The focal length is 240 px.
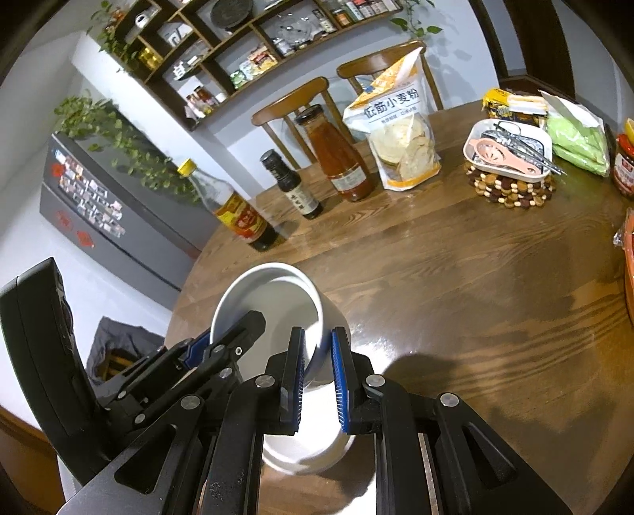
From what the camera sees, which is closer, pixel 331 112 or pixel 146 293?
pixel 331 112

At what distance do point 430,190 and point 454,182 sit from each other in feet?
0.149

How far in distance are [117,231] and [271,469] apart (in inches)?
57.92

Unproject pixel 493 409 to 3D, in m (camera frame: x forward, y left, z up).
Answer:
(0.163, -0.176, -0.136)

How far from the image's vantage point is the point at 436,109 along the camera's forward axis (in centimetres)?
89.5

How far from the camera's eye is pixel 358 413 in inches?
2.68

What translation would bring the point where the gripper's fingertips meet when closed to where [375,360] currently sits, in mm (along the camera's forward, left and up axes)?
(138, -70, -69)

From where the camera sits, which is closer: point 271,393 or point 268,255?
point 271,393

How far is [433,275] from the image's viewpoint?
0.283 metres

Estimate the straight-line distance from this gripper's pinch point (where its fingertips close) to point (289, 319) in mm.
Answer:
59

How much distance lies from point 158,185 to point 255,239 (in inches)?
42.41

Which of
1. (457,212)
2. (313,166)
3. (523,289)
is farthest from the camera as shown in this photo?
(313,166)

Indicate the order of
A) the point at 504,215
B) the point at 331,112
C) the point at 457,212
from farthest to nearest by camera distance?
the point at 331,112 > the point at 457,212 > the point at 504,215

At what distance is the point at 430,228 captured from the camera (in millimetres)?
320

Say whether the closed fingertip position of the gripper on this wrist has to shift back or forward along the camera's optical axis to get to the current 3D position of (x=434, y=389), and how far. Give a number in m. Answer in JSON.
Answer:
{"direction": "forward", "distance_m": 0.082}

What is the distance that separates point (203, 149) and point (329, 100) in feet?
2.497

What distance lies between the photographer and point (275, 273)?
158 mm

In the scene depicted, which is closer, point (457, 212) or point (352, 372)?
point (352, 372)

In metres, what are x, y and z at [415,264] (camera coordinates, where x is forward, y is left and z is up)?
(0.306, -0.133, 0.009)

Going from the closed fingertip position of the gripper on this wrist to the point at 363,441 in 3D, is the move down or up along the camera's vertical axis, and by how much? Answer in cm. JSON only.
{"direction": "down", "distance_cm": 15.1}

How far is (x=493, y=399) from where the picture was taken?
0.554ft

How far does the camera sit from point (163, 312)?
1856 millimetres

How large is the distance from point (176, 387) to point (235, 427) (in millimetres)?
58

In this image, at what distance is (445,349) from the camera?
228 mm

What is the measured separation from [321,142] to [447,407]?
38.4 centimetres

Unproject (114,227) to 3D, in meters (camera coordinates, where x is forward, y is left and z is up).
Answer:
(1.055, 1.172, 0.256)

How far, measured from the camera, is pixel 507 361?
0.180 metres
